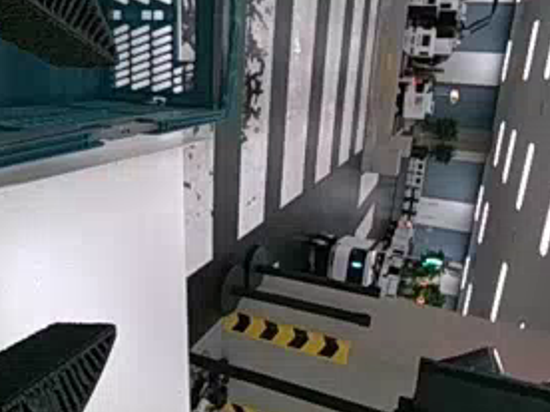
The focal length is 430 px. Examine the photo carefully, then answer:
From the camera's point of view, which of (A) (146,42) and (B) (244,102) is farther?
(B) (244,102)

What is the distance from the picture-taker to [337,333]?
272.0cm

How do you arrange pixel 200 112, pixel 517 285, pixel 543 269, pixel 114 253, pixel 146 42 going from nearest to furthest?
1. pixel 200 112
2. pixel 146 42
3. pixel 114 253
4. pixel 543 269
5. pixel 517 285

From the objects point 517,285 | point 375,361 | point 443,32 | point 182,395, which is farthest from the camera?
point 443,32

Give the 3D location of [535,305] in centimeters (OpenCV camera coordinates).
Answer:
(355.1, 136.2, 584.2)

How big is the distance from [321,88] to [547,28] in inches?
261.43

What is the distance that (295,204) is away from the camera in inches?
149.26

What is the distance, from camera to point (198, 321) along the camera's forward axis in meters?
2.449

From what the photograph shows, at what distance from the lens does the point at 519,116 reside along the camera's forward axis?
941.6 centimetres

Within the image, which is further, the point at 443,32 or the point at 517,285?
the point at 443,32

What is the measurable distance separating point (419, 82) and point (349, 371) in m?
7.566

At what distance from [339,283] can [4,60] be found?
8.844 feet

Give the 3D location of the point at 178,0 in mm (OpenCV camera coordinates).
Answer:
(-98, -209, 434)

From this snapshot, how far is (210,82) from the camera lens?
433 mm

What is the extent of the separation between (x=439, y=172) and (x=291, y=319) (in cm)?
1245.7

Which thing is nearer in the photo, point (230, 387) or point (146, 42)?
point (146, 42)

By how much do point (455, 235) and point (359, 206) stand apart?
27.519 ft

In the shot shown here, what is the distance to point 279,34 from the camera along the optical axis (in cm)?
283.7

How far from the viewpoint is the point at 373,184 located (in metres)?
8.197

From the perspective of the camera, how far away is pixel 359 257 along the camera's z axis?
13.745 ft

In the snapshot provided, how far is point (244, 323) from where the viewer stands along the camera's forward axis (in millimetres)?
2769

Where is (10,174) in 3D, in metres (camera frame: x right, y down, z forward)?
(-0.239, -0.029, 0.391)

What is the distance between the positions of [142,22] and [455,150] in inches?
574.14
